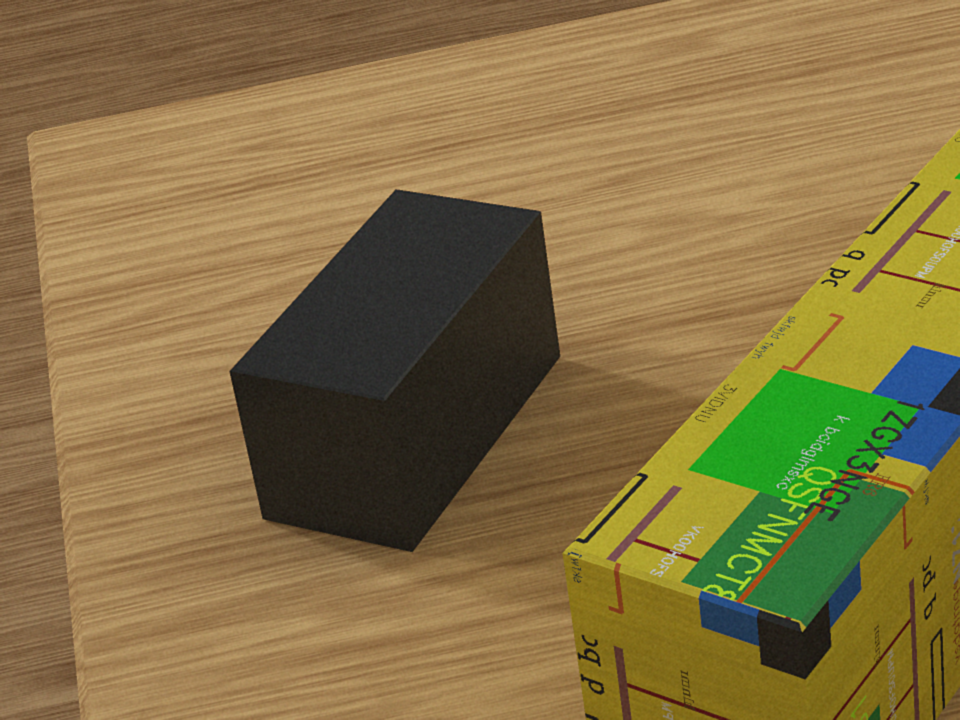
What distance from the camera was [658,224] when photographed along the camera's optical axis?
51.4 centimetres

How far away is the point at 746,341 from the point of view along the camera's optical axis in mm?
476

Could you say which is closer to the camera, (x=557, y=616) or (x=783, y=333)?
(x=783, y=333)

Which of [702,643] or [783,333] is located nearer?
[702,643]

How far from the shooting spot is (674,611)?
34.9 cm

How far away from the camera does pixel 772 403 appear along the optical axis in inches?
14.87

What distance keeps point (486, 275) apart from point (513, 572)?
0.175 feet

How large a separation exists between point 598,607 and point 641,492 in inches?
0.71

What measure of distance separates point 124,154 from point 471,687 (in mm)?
203

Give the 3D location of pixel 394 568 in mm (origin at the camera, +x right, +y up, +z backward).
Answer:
(-15, -36, -434)

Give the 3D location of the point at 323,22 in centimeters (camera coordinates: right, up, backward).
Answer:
(-16.7, 36.0, -271.6)

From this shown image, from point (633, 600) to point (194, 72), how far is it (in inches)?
92.61

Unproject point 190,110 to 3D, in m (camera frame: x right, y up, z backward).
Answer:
(-0.066, 0.057, -0.580)

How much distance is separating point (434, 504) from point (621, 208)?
10.4cm

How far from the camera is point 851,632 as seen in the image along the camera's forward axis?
1.150ft

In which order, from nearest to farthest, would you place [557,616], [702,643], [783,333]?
1. [702,643]
2. [783,333]
3. [557,616]

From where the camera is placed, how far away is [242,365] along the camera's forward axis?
0.432 meters

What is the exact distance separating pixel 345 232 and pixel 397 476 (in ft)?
0.362

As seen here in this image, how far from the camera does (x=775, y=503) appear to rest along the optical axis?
358 millimetres

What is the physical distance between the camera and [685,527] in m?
0.356

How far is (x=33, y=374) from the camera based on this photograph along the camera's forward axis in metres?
2.228

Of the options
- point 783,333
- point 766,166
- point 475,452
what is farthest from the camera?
point 766,166
